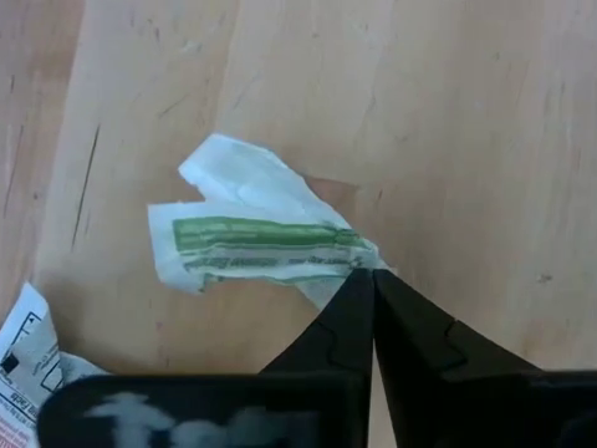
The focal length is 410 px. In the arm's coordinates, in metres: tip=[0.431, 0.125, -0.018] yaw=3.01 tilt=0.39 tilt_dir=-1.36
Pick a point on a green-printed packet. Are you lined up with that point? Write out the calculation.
Green-printed packet: pixel (356, 254)
Going straight down, the gripper lands at: (381, 291)
Error right in the image ≈ -0.006 m
Error up in the image ≈ 0.009 m
Image right, in the arm's axes = (cos(yaw), sin(yaw)) = (cos(3.01), sin(3.01)) = (-0.991, 0.131)
Image up, in the arm's axes = (-sin(yaw), cos(yaw)) = (-0.131, -0.991)
Move = error right × image right + error up × image up = -0.006 × (-0.991, 0.131) + 0.009 × (-0.131, -0.991) = (0.005, -0.010) m
Goal = tip + move = (0.431, 0.125) + (0.005, -0.010) = (0.436, 0.115) m
Distance to move = √(0.005² + (-0.010)²) = 0.011 m
Lined up (within 0.02 m)? 0.011 < 0.02, so yes
